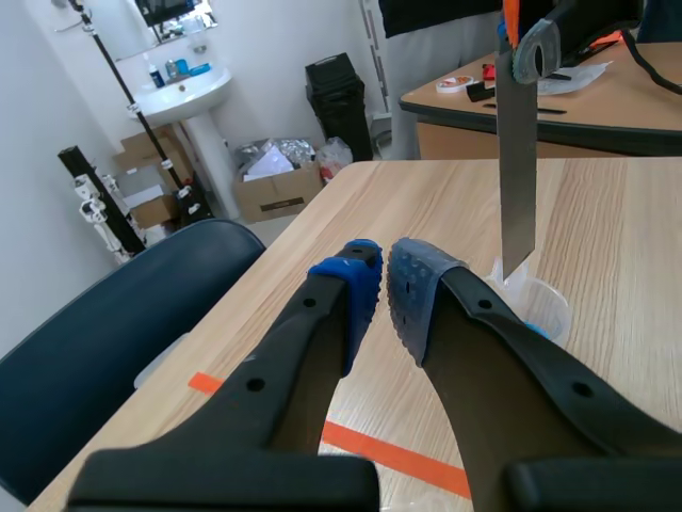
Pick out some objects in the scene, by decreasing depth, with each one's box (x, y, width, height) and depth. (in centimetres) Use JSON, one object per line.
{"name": "cardboard box", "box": [114, 127, 80, 64], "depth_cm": 238.1}
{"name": "clear plastic bag", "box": [318, 138, 35, 44], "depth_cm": 230.9}
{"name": "black trash bin", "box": [306, 53, 68, 109], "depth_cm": 229.2}
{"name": "soap bottle", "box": [144, 53, 21, 36], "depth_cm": 225.9}
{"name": "cardboard box", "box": [233, 163, 90, 60], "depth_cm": 222.9}
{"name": "cardboard box", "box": [131, 195, 49, 33], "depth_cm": 212.1}
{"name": "white sink", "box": [135, 69, 97, 58], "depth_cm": 207.5}
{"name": "black tripod stand", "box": [69, 0, 144, 225], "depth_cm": 203.1}
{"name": "white tape roll", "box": [437, 76, 38, 18], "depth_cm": 102.0}
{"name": "clear plastic bag", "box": [538, 61, 75, 35], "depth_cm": 84.0}
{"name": "dark blue chair", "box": [0, 220, 264, 283], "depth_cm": 50.7}
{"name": "clear plastic cup", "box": [486, 258, 86, 90], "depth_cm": 35.2}

